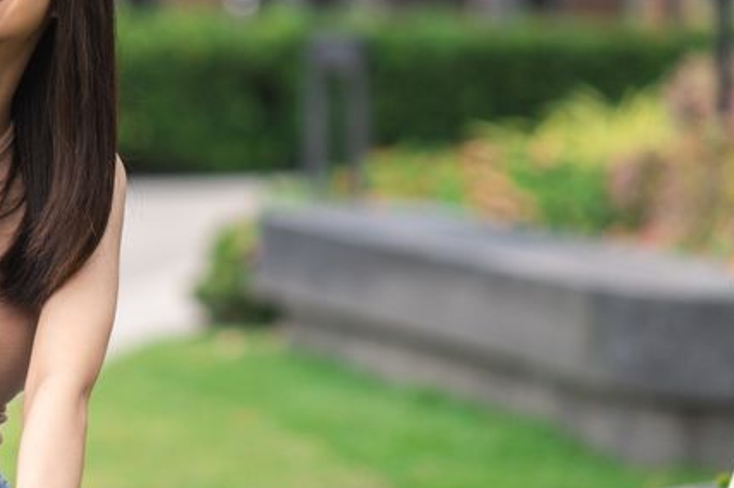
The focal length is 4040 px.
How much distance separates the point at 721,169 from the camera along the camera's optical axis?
15.8 meters

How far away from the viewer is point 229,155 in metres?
32.9

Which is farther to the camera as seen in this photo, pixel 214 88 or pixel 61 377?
pixel 214 88

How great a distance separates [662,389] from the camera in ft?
41.1

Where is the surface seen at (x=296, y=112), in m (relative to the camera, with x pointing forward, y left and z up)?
(33.05, 0.58, 1.08)

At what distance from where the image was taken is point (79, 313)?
5.13m

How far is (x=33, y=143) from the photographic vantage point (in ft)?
17.2

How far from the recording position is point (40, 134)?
524 cm

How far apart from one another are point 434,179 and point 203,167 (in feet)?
39.0

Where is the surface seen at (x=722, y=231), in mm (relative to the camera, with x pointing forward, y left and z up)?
(15109, -1324, 48)

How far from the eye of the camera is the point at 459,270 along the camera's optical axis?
14441mm

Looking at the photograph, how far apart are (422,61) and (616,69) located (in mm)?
2051

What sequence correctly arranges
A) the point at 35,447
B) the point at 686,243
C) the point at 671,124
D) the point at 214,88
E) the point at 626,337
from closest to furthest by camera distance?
the point at 35,447
the point at 626,337
the point at 686,243
the point at 671,124
the point at 214,88

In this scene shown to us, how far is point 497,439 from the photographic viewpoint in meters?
13.7

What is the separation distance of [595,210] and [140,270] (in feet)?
21.1

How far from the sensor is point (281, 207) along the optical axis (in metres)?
17.9

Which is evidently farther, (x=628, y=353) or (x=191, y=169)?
(x=191, y=169)

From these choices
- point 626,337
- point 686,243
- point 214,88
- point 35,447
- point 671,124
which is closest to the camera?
point 35,447

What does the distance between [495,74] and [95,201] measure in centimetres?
2951

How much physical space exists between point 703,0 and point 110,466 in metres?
44.8

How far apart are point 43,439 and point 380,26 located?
2985cm

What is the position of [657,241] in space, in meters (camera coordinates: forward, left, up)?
(15.57, -1.11, 0.01)

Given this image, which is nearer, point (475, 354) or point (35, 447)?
point (35, 447)
